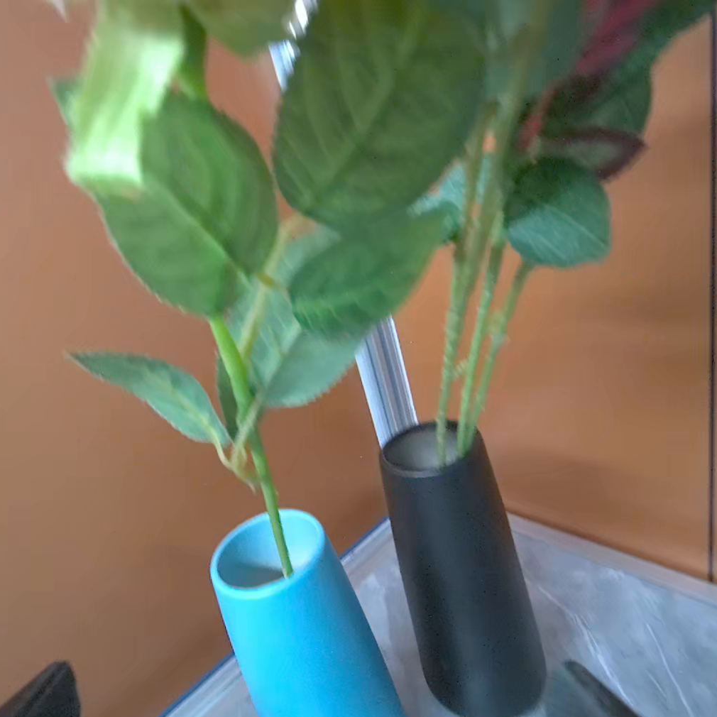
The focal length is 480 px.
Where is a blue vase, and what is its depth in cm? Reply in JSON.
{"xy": [323, 693], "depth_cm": 27.1}
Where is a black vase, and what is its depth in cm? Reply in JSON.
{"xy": [475, 625], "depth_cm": 33.7}
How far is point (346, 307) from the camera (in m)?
0.13
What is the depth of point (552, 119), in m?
0.15
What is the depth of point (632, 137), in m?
0.14
